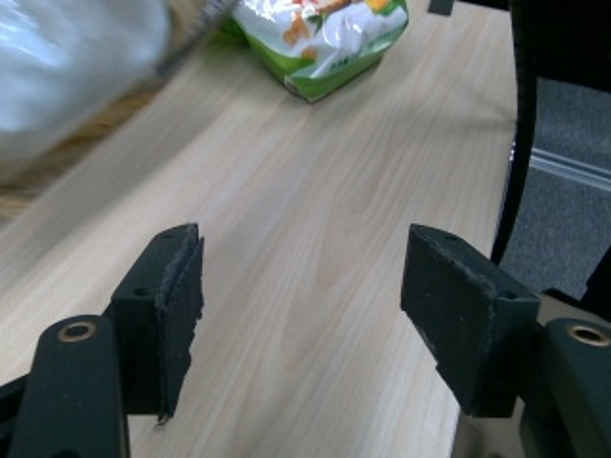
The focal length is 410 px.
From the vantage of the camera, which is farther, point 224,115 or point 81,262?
point 224,115

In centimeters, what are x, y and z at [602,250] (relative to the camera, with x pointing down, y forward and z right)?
(5.3, 106.7, 71.4)

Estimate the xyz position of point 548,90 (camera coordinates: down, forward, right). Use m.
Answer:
(-0.481, 1.511, 0.838)

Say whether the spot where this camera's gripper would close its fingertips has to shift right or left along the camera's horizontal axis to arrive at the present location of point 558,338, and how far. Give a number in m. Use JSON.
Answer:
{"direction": "right", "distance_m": 0.040}

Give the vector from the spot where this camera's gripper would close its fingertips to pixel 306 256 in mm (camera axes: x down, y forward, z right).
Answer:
(7, 92, 0)

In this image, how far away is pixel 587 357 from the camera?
6.5 centimetres

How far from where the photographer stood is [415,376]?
17.2 centimetres

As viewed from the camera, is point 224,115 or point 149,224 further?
point 224,115

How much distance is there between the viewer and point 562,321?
0.242 feet

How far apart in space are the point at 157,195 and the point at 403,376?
0.500 ft

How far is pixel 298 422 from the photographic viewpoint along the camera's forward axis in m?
0.156

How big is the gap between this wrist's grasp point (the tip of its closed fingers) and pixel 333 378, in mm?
78

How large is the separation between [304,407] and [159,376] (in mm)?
102

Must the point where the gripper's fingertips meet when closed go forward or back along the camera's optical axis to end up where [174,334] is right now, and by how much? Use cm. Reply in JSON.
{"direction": "back", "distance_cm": 3.8}

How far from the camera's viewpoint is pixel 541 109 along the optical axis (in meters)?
1.431

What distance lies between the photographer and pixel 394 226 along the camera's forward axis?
0.730 feet

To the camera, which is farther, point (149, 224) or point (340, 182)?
point (340, 182)

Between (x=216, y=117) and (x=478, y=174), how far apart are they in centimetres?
16.6

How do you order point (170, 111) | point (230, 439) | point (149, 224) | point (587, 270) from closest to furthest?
point (230, 439)
point (149, 224)
point (170, 111)
point (587, 270)

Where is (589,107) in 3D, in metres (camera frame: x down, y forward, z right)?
(-0.403, 1.460, 0.935)

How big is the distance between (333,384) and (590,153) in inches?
56.55

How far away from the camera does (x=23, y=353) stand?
160 mm

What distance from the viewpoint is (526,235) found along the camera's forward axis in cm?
107.8

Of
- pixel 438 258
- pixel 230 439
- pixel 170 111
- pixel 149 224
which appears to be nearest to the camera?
pixel 438 258

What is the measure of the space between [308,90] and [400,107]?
0.066m

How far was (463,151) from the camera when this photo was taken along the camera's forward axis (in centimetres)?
26.6
